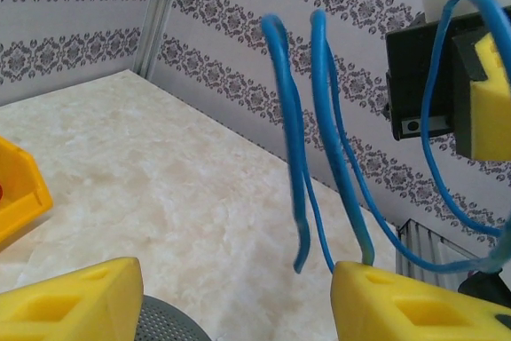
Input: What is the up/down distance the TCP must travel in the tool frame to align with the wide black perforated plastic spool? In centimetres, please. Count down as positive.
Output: 20.9
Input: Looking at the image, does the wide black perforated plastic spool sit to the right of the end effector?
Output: No.
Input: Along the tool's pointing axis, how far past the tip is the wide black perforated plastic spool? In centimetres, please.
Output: 13.3
